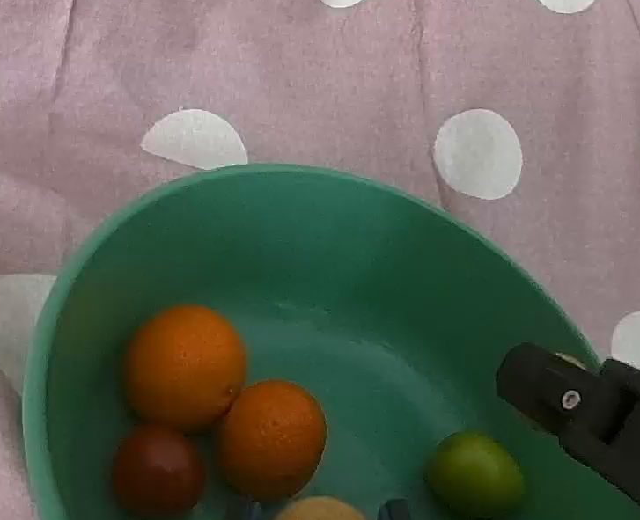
From the lens, the spot at 172,101 is about 33 centimetres away.
The distance between the lens and the spot at 364,13 is 38 centimetres.
When the spot at 77,311 and the spot at 180,18 are compared by camera distance, the farther is the spot at 180,18.
